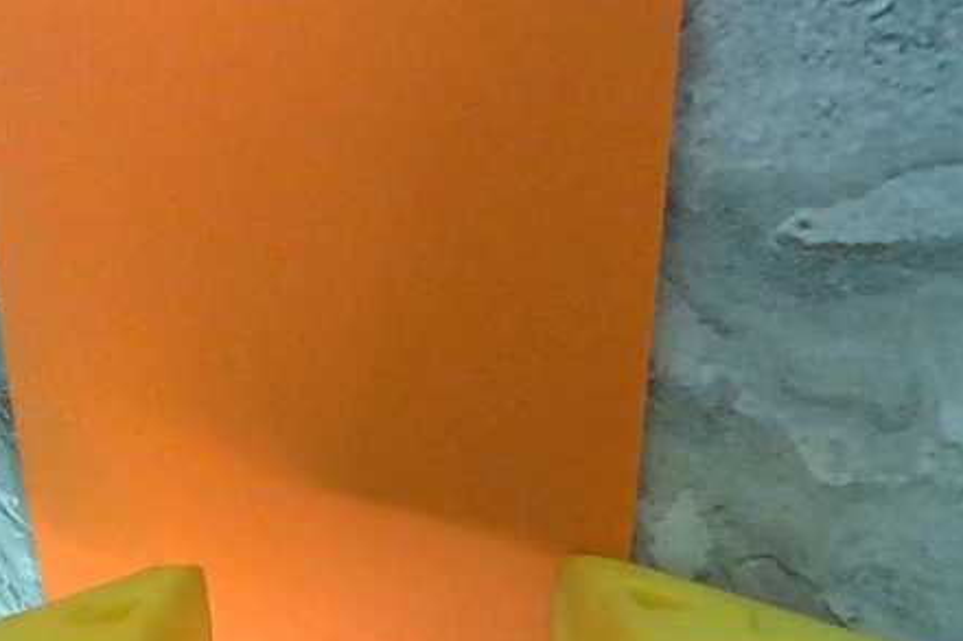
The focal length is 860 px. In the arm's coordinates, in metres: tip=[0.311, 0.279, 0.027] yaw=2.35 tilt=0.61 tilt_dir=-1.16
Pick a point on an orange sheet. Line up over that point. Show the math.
Orange sheet: pixel (331, 147)
Spot straight below the gripper: (431, 560)
Error right in the image ≈ -0.011 m
Error up in the image ≈ 0.049 m
Image right, in the arm's axes = (cos(yaw), sin(yaw)) = (cos(2.35), sin(2.35)) = (-0.703, 0.711)
Image up, in the arm's axes = (-sin(yaw), cos(yaw)) = (-0.711, -0.703)
Move = error right × image right + error up × image up = -0.011 × (-0.703, 0.711) + 0.049 × (-0.711, -0.703) = (-0.027, -0.042) m
New position = tip + move = (0.311, 0.279) + (-0.027, -0.042) = (0.284, 0.237) m
Distance to move = √((-0.027)² + (-0.042)²) = 0.050 m
Lined up before the move (within 0.02 m)? 0.050 ≥ 0.02, so no
